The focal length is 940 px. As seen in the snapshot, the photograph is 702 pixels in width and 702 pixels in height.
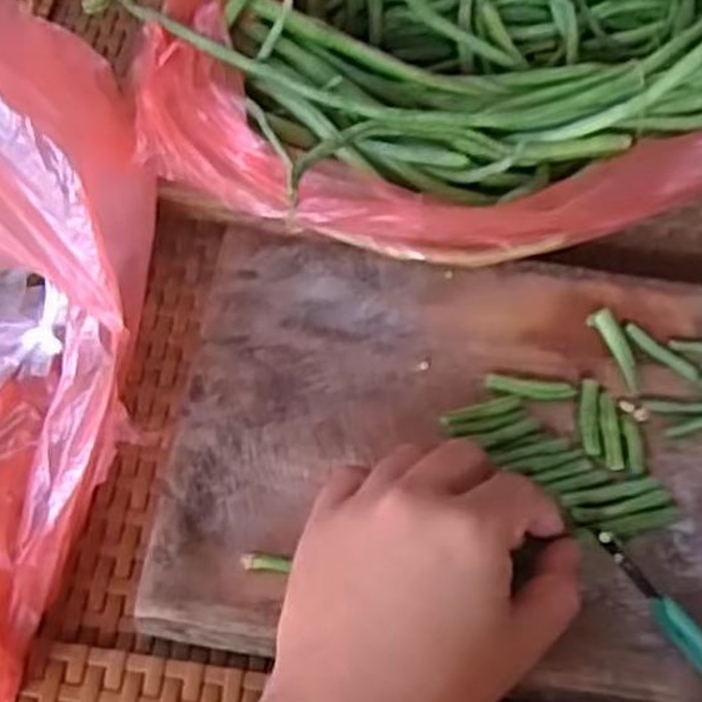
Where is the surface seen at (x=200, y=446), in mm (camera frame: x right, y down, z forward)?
(-72, 46, 444)

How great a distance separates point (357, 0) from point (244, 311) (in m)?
0.206

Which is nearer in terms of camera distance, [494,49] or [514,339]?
[514,339]

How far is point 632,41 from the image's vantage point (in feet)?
1.866

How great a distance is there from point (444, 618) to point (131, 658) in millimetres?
152

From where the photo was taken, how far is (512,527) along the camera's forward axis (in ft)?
1.237

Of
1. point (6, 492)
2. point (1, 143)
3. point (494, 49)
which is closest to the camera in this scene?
point (1, 143)

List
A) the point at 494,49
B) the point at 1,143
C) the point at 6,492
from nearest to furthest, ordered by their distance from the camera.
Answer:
the point at 1,143 → the point at 6,492 → the point at 494,49

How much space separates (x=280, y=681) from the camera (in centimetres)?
36.9

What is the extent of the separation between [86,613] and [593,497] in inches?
9.60

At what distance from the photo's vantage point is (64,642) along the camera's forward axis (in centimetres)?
42.1

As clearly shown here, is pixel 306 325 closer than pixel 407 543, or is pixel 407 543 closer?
pixel 407 543

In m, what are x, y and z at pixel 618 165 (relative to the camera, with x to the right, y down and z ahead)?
(0.126, -0.088, 0.472)

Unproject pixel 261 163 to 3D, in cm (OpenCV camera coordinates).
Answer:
(-4.0, -8.3, 41.6)

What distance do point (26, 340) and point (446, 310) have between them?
0.216 m

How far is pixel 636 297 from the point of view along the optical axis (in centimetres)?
51.2

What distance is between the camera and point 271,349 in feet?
1.584

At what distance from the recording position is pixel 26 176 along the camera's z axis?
1.180ft

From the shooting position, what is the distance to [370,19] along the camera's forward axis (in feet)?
1.839

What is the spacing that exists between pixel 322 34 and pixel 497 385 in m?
0.194

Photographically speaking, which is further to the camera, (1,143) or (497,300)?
(497,300)

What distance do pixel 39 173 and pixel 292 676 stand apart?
22.1 cm

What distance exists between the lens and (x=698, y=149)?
0.475m
